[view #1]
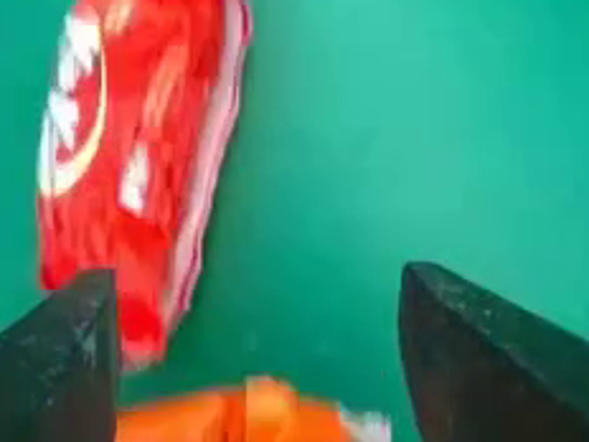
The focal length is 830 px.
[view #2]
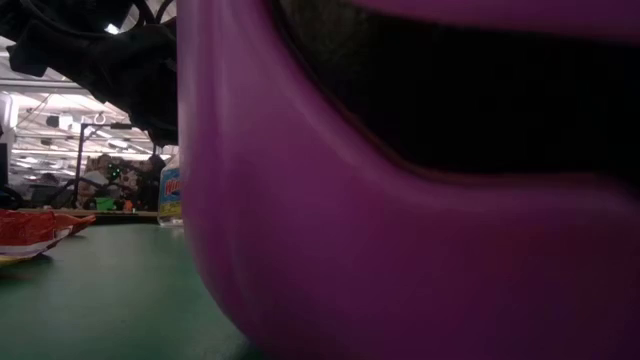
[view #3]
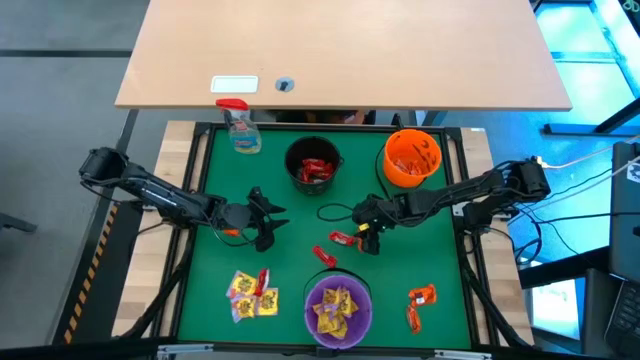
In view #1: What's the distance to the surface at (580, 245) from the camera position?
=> roughly 161mm
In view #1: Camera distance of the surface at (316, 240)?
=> roughly 161mm
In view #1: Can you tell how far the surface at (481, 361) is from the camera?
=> roughly 87mm
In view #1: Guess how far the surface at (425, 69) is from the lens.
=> roughly 165mm
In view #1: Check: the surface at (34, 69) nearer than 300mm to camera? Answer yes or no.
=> yes
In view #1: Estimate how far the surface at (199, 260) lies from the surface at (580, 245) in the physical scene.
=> roughly 70mm
